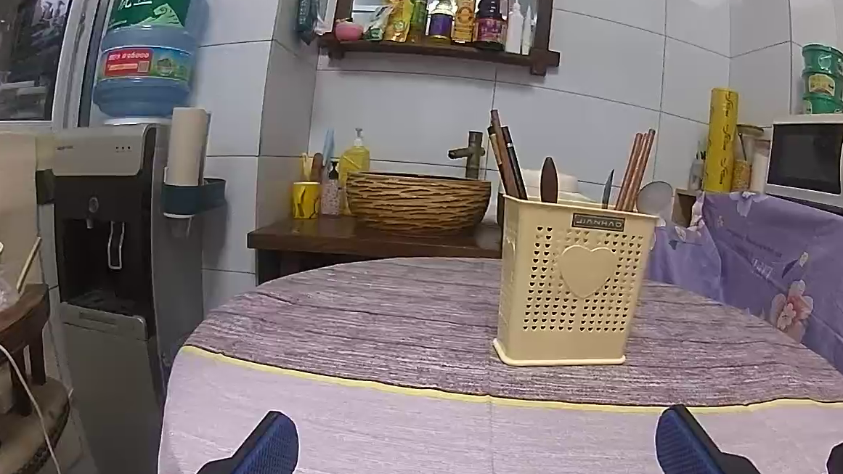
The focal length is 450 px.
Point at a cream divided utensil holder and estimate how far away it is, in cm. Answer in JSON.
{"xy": [571, 264], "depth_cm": 39.7}
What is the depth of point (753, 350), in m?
0.481
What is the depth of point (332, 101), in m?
1.319
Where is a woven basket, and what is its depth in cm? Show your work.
Pixel: (389, 202)
Edge pixels: (415, 233), (419, 176)
Size in pixels = √((419 - 415)² + (233 - 176)²) = 57 px
Physical size ≈ 13.5 cm
Depth = focal length · physical size / size in pixels = 450 · 13.5 / 57 = 106.6 cm
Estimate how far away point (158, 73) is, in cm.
71.3
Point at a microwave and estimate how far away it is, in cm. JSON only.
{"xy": [825, 159], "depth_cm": 84.7}
